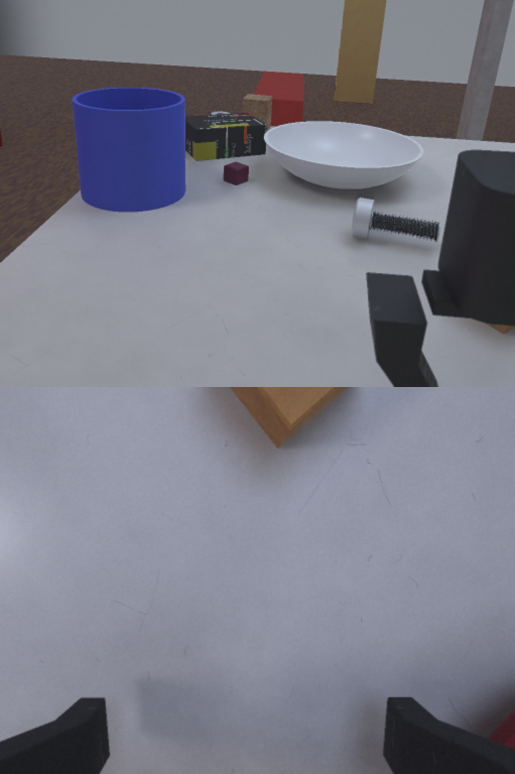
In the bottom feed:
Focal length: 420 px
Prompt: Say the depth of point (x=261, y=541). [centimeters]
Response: 15.7

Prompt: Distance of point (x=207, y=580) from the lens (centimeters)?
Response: 15.8

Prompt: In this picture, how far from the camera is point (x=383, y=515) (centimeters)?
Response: 15.8

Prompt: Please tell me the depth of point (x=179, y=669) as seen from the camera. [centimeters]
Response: 16.3

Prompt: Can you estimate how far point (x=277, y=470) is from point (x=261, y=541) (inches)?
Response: 1.0

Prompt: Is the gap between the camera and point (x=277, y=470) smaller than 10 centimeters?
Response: nope

